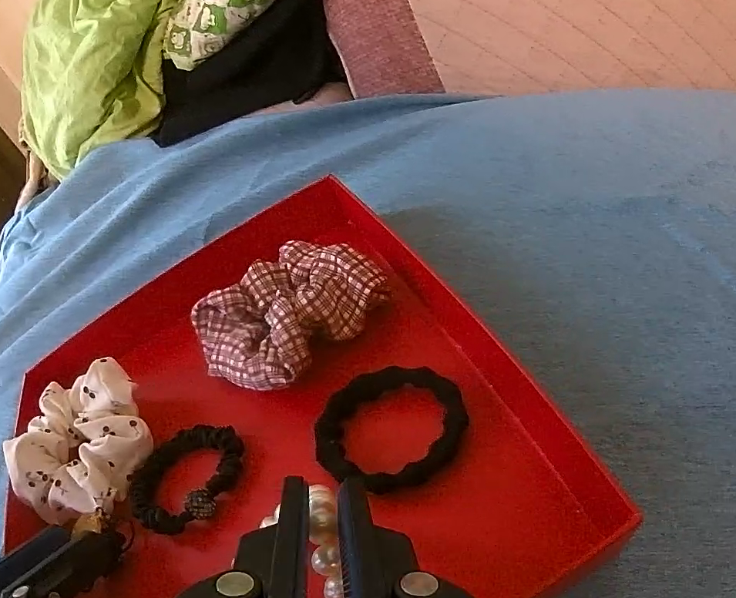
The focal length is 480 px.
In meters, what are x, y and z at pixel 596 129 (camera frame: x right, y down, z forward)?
(0.158, -0.120, 0.285)

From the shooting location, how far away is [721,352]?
5.90 inches

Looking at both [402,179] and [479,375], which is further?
[402,179]

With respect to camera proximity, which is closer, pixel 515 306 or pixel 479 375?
pixel 479 375

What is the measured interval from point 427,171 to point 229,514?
0.791ft

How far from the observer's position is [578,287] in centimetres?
19.9

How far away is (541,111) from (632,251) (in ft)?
0.577

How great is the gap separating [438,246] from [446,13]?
0.844ft

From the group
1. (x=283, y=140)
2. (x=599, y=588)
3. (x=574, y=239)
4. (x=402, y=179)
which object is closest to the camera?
(x=599, y=588)

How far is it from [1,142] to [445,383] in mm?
1141

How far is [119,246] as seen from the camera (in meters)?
0.383

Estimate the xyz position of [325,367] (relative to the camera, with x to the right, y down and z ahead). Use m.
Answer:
(-0.019, 0.031, 0.211)

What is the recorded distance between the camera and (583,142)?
279mm

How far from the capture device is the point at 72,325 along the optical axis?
1.032 feet

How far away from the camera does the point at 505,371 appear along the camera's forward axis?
155 millimetres

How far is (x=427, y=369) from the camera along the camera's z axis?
0.593 feet

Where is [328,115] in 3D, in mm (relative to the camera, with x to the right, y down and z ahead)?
(-32, -166, 405)

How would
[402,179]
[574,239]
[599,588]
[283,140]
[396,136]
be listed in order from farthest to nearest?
[283,140], [396,136], [402,179], [574,239], [599,588]

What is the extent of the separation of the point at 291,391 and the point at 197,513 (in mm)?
68

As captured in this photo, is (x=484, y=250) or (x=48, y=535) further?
(x=484, y=250)

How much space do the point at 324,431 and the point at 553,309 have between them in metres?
0.110

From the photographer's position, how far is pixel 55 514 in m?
0.181

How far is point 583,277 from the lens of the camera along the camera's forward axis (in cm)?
20.2
